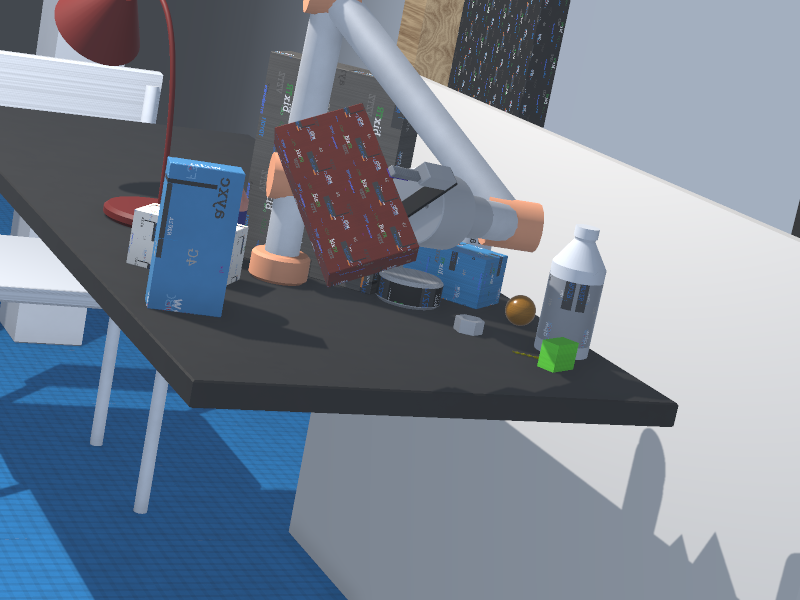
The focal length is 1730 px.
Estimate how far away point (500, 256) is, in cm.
230.2
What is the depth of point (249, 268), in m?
2.22
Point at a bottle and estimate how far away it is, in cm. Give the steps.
Location: (573, 292)
Endpoints: (563, 336), (588, 225)
Size in pixels = √((588 − 563)² + (336 − 225)²) = 114 px
Real size ≈ 13.8 cm
Depth = focal length × real size / size in pixels = 1730 × 13.8 / 114 = 209.4 cm
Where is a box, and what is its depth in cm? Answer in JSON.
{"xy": [464, 273], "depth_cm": 227.8}
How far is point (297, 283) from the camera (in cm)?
221.0
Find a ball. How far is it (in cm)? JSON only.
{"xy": [520, 310], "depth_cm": 221.2}
